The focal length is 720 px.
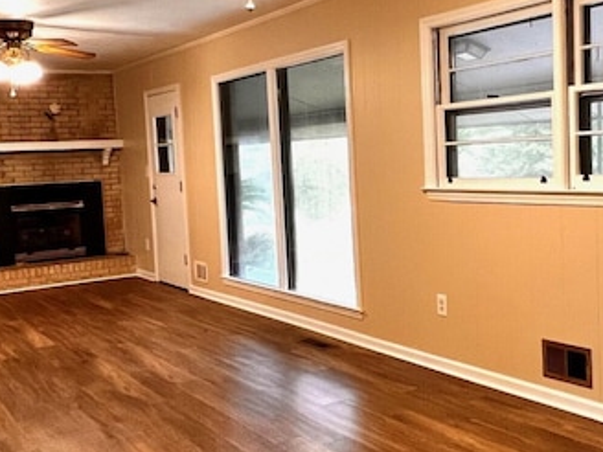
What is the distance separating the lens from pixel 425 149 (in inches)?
159

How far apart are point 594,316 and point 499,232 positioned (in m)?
0.66

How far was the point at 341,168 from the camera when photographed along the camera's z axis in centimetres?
494

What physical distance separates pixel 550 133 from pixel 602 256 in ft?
2.13

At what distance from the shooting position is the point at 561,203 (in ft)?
10.9

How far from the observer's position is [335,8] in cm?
464

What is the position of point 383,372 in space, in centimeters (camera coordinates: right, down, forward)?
(48, 84, 416)

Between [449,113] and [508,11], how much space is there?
0.67m

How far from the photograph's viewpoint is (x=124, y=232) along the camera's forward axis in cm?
838

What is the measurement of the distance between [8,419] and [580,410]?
283 cm

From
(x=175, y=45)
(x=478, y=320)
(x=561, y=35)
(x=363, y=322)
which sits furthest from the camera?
(x=175, y=45)

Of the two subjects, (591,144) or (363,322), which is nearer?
(591,144)

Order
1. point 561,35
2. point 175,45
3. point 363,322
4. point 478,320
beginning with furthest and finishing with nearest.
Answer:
point 175,45 > point 363,322 > point 478,320 > point 561,35

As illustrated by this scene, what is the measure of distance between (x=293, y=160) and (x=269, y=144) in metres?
0.29

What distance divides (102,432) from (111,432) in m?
0.05

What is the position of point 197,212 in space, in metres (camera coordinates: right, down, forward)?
(-0.96, -0.13, 6.74)

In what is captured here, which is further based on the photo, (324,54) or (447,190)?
(324,54)

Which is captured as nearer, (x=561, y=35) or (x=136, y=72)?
(x=561, y=35)

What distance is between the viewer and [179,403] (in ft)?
12.6

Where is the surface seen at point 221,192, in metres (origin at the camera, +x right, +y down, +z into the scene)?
(-0.69, -0.30, 6.31)

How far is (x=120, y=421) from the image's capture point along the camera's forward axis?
3638 mm

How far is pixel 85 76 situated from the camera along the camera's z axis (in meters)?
8.11

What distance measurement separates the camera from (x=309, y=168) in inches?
208
